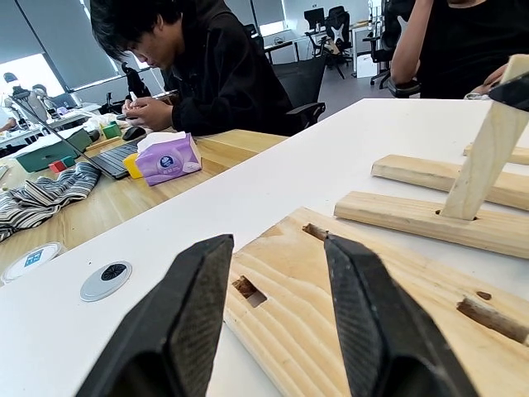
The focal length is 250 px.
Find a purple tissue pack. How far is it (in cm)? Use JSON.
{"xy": [164, 160], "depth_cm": 52.2}
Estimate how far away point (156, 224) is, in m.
0.349
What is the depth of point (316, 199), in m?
0.309
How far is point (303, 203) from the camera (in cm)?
30.9
